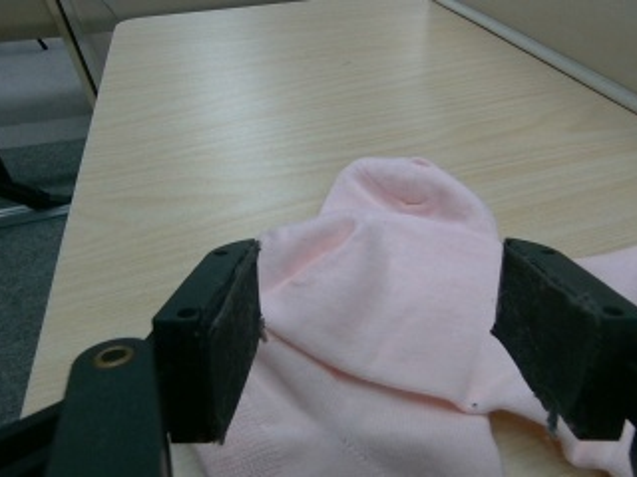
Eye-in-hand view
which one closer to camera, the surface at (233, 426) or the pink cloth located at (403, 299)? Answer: the surface at (233, 426)
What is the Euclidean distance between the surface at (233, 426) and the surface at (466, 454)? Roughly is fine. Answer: 68 mm
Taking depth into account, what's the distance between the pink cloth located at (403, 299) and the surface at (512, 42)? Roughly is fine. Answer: 316 mm
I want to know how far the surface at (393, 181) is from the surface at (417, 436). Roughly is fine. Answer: 124 mm
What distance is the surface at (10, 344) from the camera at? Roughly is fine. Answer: 701 mm
